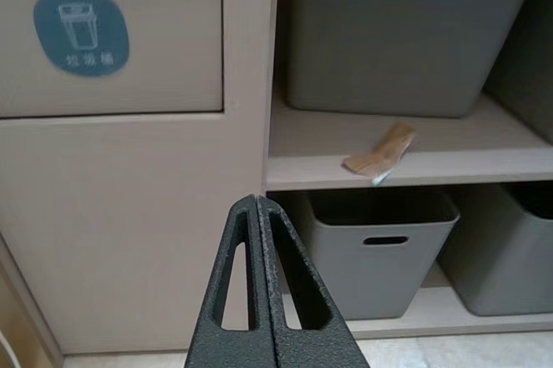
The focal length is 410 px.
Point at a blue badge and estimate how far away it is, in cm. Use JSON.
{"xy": [80, 25], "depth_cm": 43.5}
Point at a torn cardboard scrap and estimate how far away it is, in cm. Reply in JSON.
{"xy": [372, 165], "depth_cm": 60.4}
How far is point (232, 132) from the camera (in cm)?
51.6
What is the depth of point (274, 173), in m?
0.59
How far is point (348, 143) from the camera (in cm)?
64.8
